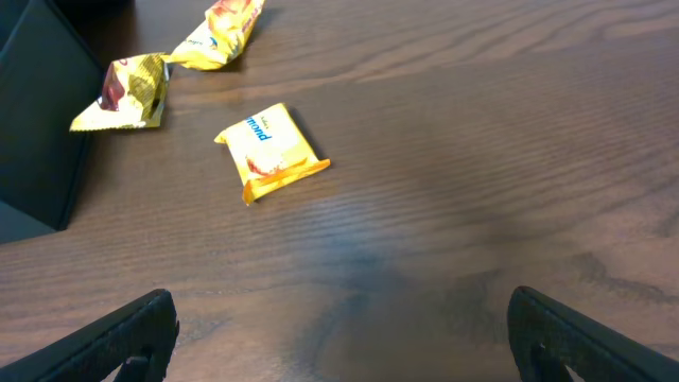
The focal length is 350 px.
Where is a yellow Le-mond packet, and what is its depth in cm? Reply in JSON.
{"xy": [272, 153], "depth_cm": 22.9}
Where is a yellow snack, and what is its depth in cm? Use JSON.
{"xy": [128, 106], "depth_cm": 26.0}
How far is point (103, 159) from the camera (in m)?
0.274
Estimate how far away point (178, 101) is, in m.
0.304
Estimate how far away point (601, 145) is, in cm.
23.6
